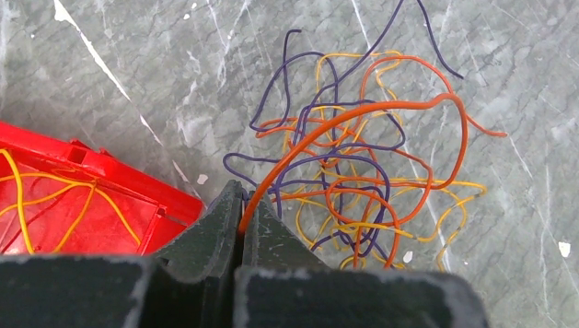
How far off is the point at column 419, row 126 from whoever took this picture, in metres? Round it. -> The point at column 419, row 126 has a depth from the camera of 0.28 m.
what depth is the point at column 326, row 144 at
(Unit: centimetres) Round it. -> The camera is separated from the point at column 326, row 144 by 27 cm.
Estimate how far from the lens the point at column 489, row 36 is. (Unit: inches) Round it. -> The point at column 489, row 36 has a depth from the camera of 12 in.
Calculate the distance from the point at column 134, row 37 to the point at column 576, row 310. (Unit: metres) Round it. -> From the point at column 134, row 37 to the point at column 576, row 310 it is 0.35 m.
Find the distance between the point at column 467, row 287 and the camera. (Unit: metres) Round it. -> The distance from the camera to the point at column 467, row 287 is 0.04 m.
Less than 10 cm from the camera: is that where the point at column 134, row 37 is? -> No.
